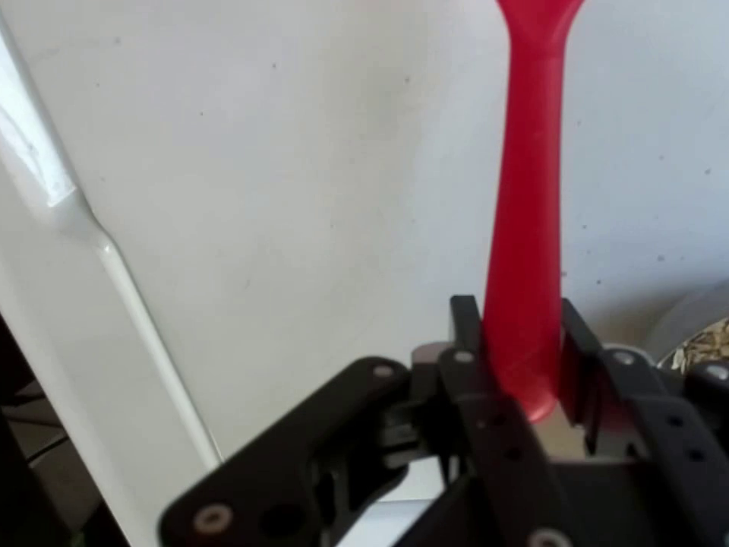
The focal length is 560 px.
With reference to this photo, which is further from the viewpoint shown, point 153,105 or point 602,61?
point 153,105

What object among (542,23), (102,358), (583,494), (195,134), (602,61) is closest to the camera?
(583,494)

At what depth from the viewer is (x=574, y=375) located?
0.470 ft

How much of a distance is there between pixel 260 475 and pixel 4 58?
0.825 ft

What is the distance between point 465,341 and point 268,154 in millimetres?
134

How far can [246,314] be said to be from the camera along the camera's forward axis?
10.67 inches

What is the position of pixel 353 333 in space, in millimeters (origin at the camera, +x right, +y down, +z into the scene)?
(-5, 28, 259)

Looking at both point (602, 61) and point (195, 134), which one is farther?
point (195, 134)

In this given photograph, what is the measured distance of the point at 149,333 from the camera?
295 millimetres

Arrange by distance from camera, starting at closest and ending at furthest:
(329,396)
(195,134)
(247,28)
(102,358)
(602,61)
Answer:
1. (329,396)
2. (602,61)
3. (247,28)
4. (195,134)
5. (102,358)

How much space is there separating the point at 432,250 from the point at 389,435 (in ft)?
0.406

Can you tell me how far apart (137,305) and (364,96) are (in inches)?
6.29

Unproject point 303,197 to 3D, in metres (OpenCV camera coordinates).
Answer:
(-0.025, -0.032, 0.238)

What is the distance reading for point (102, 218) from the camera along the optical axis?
27.3 cm

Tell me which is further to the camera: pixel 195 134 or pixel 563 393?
pixel 195 134

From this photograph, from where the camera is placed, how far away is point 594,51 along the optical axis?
7.32 inches

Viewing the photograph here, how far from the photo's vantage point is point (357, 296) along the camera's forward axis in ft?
0.820

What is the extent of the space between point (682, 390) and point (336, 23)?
16.8cm

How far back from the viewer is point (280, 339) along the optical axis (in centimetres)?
27.1

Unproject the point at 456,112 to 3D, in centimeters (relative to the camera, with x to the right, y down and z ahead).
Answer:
(3.4, -6.0, 20.6)

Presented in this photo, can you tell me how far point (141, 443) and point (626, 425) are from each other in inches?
11.50

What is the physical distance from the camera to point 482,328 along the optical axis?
0.146m

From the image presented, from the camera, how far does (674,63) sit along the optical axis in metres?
0.181
